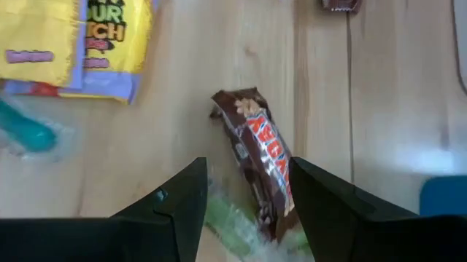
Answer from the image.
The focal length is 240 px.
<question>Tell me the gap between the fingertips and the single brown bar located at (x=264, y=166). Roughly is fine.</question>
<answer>3 centimeters</answer>
